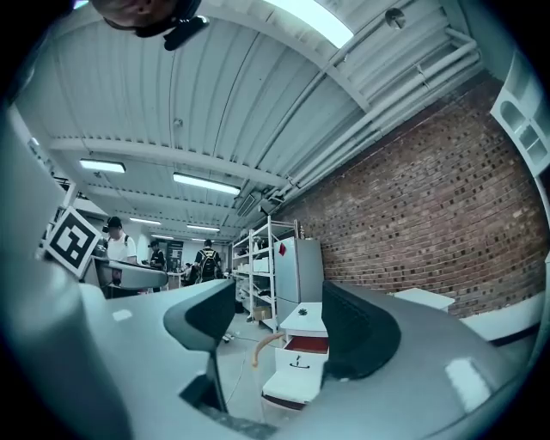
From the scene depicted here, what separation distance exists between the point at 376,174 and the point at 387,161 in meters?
0.207

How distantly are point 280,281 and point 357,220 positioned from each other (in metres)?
1.301

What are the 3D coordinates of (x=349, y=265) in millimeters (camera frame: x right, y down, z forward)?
(912, 618, 1459)

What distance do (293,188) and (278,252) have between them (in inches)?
46.18

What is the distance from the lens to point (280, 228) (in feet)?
7.820

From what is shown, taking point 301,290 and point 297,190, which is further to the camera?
point 297,190

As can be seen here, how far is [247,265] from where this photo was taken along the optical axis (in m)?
2.899

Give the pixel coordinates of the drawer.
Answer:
[307,346]

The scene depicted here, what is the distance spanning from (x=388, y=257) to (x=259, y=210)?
2394 mm

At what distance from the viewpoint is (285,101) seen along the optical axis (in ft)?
3.955

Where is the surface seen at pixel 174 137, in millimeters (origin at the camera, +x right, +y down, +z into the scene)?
(-1488, -1167, 1417)

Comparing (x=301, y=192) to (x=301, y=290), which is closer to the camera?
(x=301, y=290)

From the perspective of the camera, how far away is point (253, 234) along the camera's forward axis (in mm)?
2675

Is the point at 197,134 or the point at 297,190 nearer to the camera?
the point at 197,134

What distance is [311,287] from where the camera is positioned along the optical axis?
4.961 ft

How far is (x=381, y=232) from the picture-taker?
1.189 m

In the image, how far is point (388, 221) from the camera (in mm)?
1129

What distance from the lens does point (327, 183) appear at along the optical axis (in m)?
1.952
